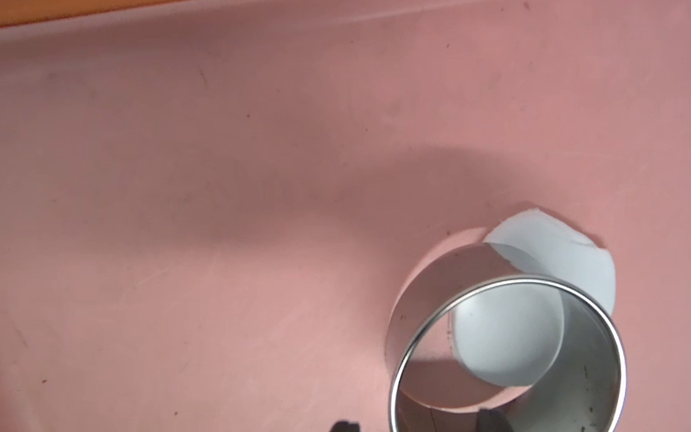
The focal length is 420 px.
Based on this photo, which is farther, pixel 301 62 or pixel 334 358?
pixel 334 358

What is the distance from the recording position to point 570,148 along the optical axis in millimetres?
145

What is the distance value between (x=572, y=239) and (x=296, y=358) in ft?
0.356

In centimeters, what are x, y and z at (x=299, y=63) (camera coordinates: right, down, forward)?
(-1.3, -4.4, 13.0)

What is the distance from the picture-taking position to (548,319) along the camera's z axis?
0.478ft

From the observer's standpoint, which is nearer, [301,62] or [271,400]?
[301,62]

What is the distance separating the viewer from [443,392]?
0.156 m

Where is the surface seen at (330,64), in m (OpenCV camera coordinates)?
(-0.004, -0.044, 0.131)

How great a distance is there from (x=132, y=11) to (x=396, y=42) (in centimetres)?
7.6

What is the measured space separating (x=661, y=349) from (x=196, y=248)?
18.7 cm

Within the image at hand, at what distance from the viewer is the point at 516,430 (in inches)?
5.93

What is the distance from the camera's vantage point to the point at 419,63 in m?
0.133

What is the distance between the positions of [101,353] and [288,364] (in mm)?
58

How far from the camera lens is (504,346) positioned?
0.496ft

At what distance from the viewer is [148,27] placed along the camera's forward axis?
12.3 centimetres

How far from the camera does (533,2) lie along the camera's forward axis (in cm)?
13.2

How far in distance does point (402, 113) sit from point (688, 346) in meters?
0.158

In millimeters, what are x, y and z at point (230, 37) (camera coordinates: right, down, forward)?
(-33, -50, 126)

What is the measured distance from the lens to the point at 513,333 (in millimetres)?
149

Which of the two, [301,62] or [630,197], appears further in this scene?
[630,197]

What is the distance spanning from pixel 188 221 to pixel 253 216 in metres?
0.019
